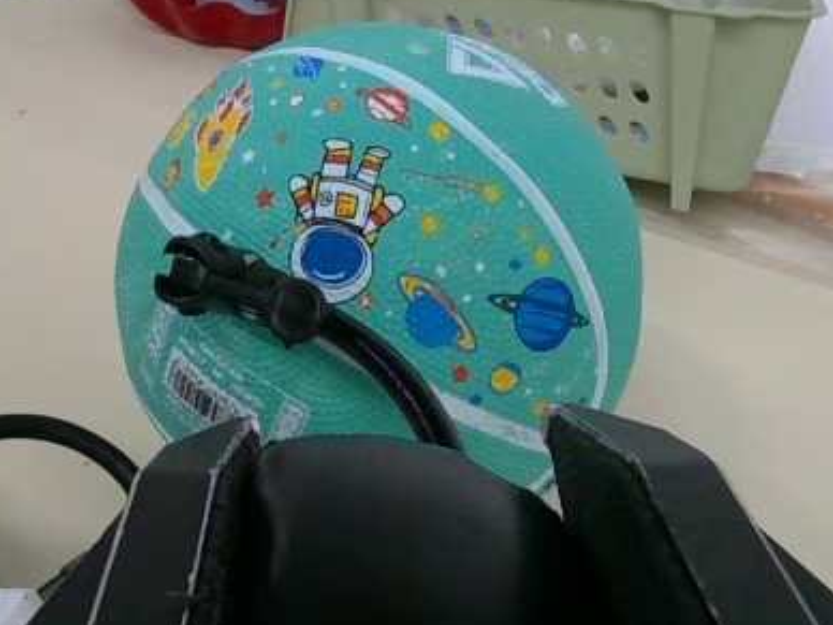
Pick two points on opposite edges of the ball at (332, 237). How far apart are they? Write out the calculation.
True size ~ 15.2 cm
Edges: (128, 209), (641, 280)
Size in pixels = sqrt((641 - 128)**2 + (280 - 209)**2) = 518 px
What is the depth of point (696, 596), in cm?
6.1
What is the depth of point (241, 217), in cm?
22.0
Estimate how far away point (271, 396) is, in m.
0.226
